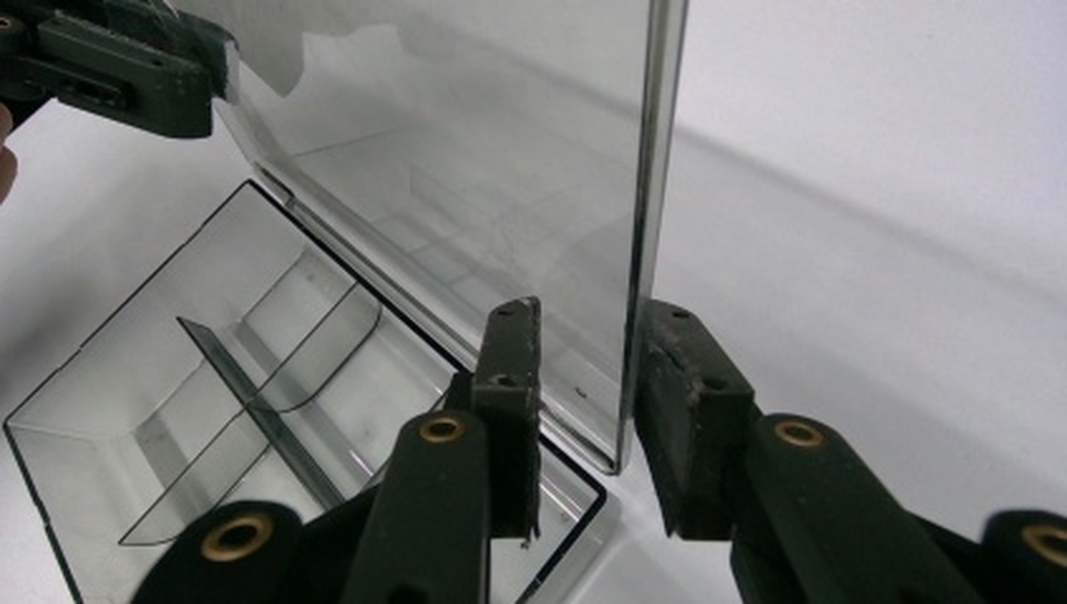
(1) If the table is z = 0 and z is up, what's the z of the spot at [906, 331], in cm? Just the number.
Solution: 0.0
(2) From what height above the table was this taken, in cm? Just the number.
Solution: 17.9
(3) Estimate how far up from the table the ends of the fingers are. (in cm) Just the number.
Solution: 7.7
